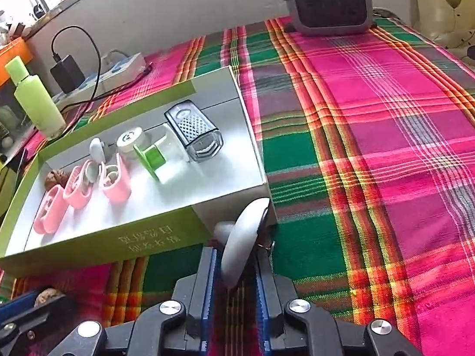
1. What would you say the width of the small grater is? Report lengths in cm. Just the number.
2.6
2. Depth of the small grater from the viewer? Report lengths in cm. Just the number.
18.9
